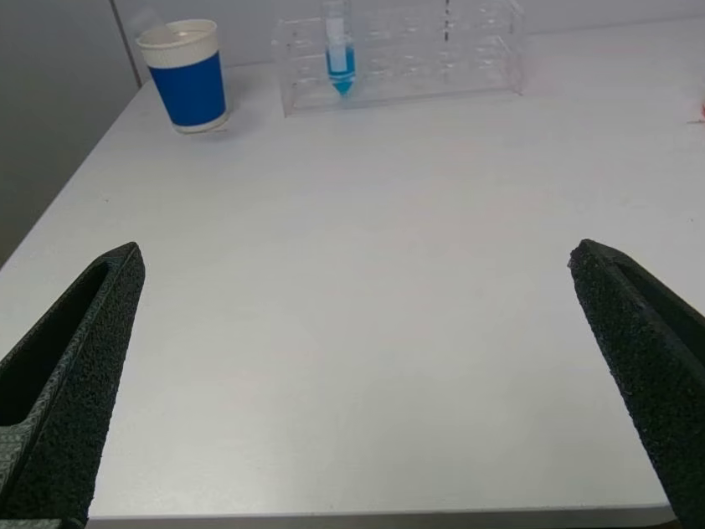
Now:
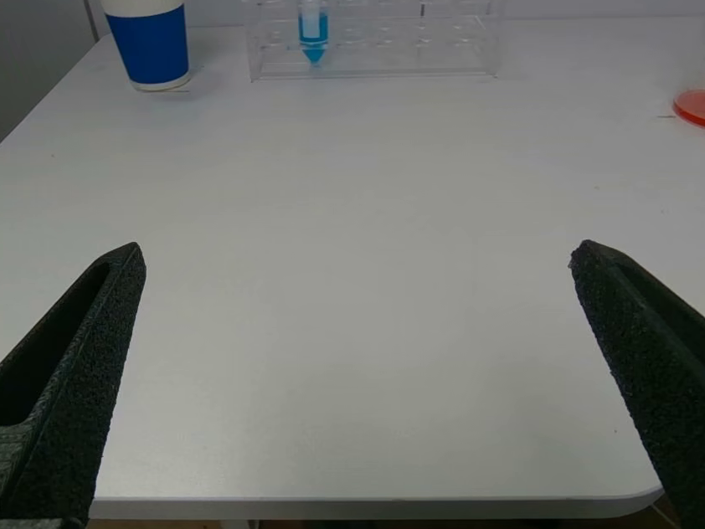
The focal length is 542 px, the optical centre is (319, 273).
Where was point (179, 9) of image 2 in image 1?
[214, 56]
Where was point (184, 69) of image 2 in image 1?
[222, 110]
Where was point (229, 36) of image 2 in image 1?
[262, 73]
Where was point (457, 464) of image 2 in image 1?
[490, 477]
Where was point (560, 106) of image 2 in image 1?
[586, 120]
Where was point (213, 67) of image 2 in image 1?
[248, 105]
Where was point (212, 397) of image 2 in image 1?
[258, 419]
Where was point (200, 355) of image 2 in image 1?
[246, 380]
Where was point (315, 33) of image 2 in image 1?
[342, 66]
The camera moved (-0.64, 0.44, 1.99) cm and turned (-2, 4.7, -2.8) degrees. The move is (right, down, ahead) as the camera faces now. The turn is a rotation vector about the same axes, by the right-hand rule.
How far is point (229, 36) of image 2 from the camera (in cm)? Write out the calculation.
Match in image 1: (262, 73)
Lens distortion: small
Without the rotation = (262, 73) rotated by (2, -4.7, 2.8) degrees = (226, 45)
Shift in y = 45 − 36 = 9 px, too small to triangulate
Depth by eye ≈ 65.7 cm
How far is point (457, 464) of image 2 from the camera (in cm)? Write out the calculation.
Match in image 1: (490, 477)
Lens distortion: small
Without the rotation = (490, 477) rotated by (2, -4.7, 2.8) degrees = (431, 458)
Shift in x = 431 − 457 = -26 px
Pixels from centre = 431 − 319 = 112 px
Depth = (focal length × move right − pixels from centre × move ahead) / shift = (542 × (-0.64) − 112 × 1.99) / (-26) = (-346.88 − 222.88) / (-26) = -569.76 / (-26) = 21.9 cm
